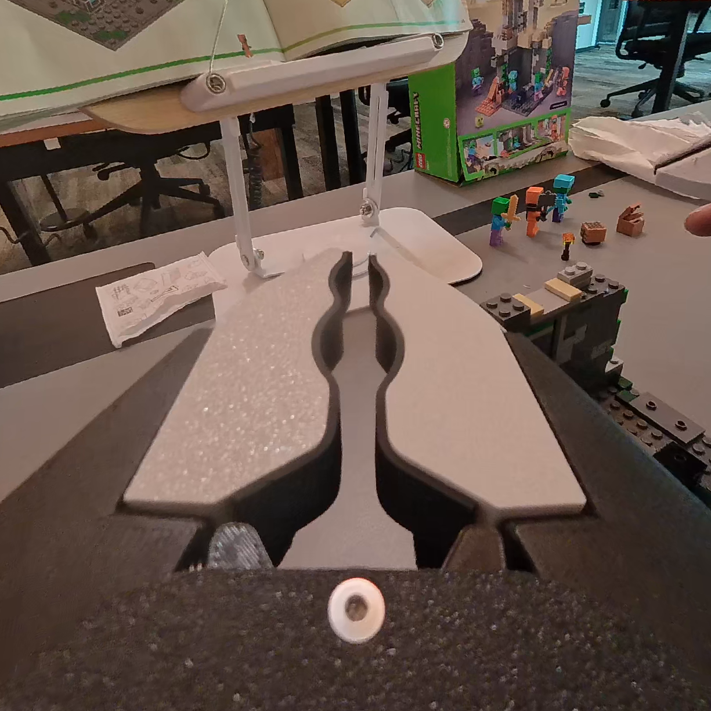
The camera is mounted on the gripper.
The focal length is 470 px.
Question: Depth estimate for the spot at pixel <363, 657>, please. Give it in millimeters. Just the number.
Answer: 51

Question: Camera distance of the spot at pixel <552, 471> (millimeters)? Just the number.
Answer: 71

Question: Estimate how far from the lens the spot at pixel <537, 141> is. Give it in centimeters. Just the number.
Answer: 55.3

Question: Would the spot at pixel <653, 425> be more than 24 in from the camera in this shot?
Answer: Nope

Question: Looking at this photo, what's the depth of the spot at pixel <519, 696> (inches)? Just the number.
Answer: 1.9

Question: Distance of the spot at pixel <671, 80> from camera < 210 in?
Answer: Yep

